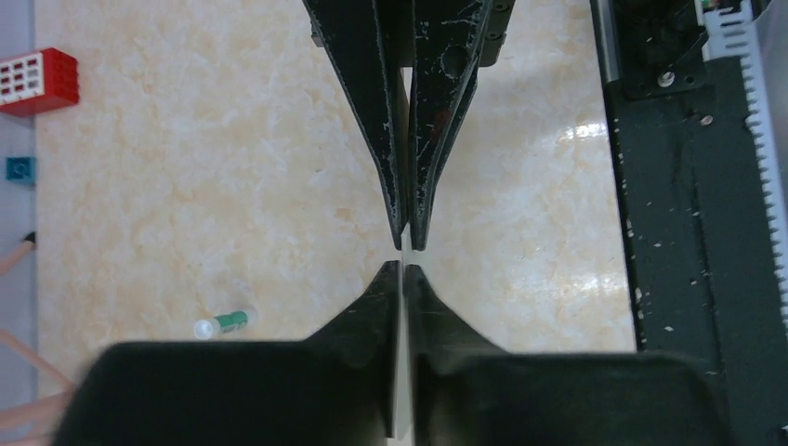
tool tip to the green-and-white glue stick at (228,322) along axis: 0.10 m.
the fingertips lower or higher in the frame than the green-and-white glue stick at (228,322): Higher.
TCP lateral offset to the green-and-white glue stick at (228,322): Left 0.17 m.
